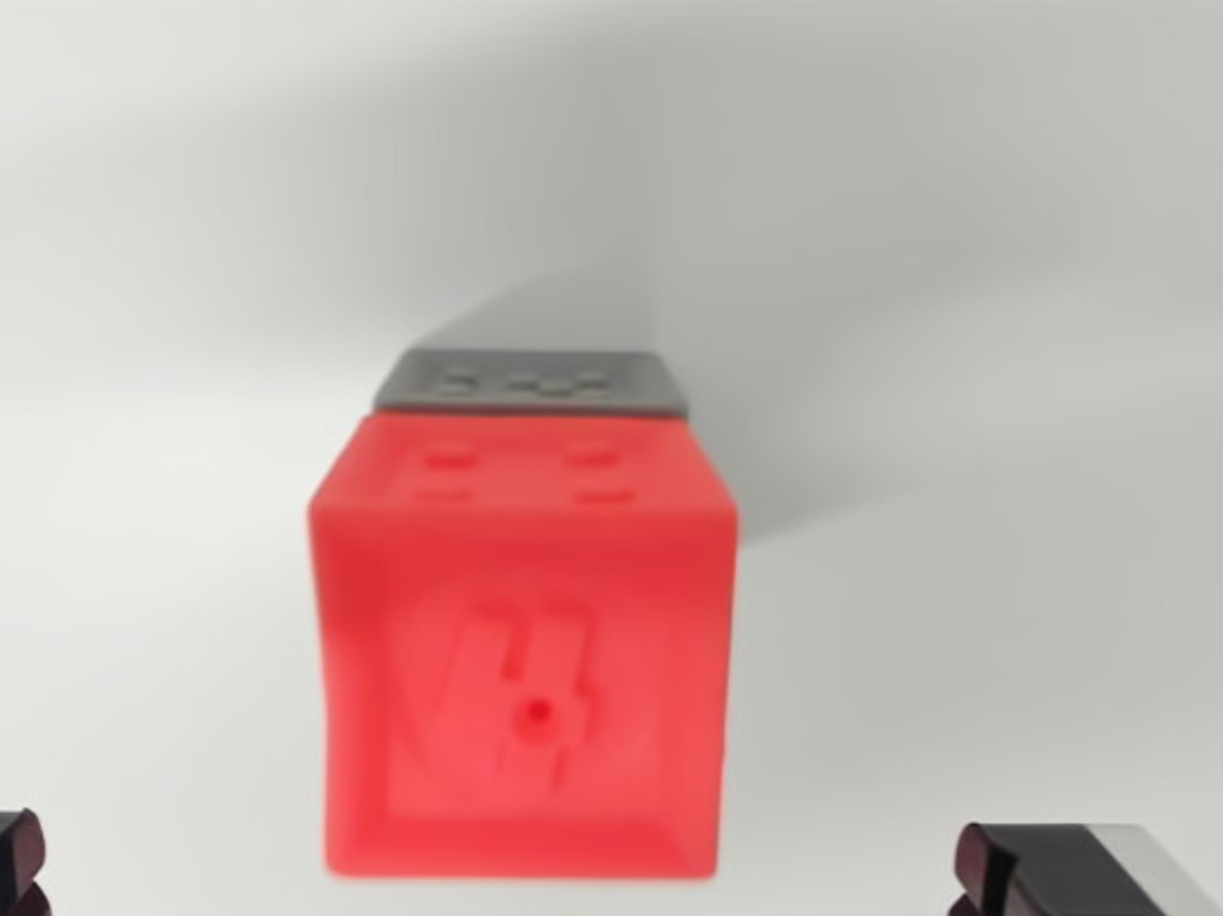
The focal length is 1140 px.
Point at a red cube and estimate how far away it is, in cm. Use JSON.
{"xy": [522, 574], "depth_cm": 14.6}
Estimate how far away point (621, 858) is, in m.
0.156
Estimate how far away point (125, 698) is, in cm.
26.6
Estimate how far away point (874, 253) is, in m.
0.234
